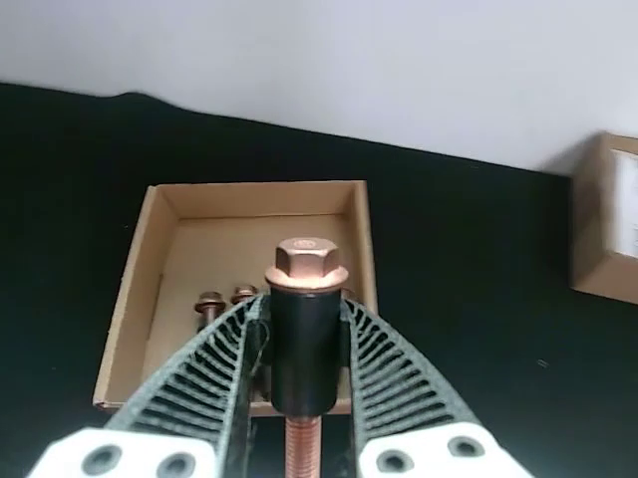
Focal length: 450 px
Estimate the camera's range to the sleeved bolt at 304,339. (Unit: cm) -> 12.1 centimetres, roughly.
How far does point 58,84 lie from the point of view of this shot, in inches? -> Maybe 16.9 inches.
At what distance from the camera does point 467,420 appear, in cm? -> The camera is 8.3 centimetres from point 467,420.
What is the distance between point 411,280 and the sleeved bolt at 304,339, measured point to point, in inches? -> Just about 8.5 inches.
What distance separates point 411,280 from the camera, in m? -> 0.326 metres or so.
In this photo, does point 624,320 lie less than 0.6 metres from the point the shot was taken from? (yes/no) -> Yes.
